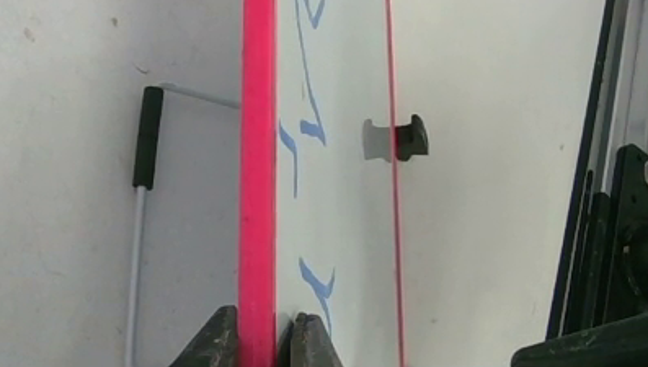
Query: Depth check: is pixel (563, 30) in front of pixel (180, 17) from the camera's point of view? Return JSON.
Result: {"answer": false}
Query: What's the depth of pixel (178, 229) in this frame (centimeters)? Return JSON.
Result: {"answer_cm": 35.7}
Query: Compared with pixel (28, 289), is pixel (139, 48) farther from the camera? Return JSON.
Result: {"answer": true}
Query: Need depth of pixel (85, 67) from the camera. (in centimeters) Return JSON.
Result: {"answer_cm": 35.4}
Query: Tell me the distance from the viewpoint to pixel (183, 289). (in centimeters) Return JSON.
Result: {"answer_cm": 34.9}
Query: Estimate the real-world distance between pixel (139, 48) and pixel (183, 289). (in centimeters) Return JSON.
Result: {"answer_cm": 12.9}
